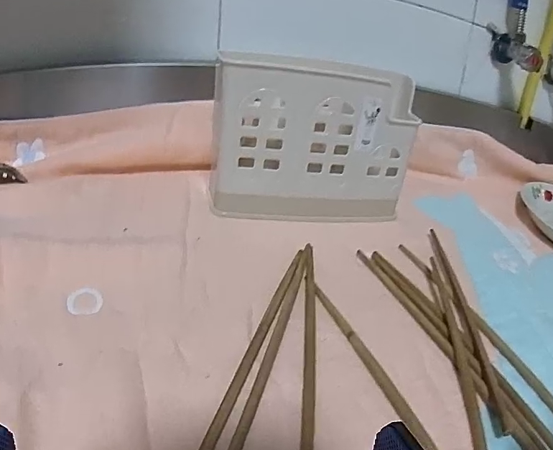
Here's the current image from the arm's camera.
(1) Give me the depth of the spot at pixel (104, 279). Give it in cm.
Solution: 29.9
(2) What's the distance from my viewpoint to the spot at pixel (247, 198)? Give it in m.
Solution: 0.402
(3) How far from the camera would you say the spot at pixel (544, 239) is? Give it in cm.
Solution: 49.8
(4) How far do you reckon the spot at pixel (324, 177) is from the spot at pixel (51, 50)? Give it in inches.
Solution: 12.9
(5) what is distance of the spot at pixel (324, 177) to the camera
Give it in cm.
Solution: 40.5
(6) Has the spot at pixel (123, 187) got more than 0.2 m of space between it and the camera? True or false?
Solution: true
